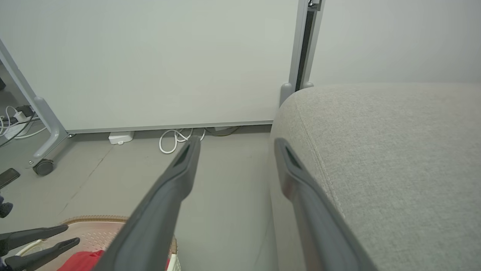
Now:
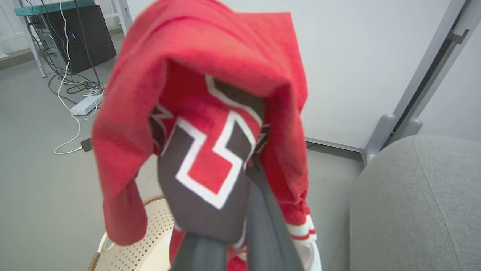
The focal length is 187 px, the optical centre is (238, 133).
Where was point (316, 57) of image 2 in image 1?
[208, 42]
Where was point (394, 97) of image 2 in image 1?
[285, 67]
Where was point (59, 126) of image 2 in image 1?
out of view
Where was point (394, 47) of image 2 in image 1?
[270, 23]
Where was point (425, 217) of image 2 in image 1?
[301, 150]
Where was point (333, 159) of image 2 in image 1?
[256, 136]
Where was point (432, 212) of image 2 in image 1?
[306, 143]
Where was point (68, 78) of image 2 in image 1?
out of view
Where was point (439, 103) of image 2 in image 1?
[320, 64]
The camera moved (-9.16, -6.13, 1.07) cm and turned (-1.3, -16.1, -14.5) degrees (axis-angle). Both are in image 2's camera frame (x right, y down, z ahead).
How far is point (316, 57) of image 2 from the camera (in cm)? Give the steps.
In image 1: (208, 42)
Lens distortion: small
Without the rotation = (208, 42) rotated by (1.3, 16.1, 14.5) degrees = (285, 38)
Disparity in x = 285 − 316 = -31 px
Pixels from centre = 285 − 238 = 47 px
Depth = (focal length × move right − pixels from centre × move ahead) / disparity = (187 × (-9.16) − 47 × 1.07) / (-31) = (-1712.92 − 50.29) / (-31) = -1763.21 / (-31) = 56.9 cm
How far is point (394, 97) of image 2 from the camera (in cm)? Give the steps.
In image 1: (285, 67)
Lens distortion: too large to triangulate
Depth ≈ 54.8 cm
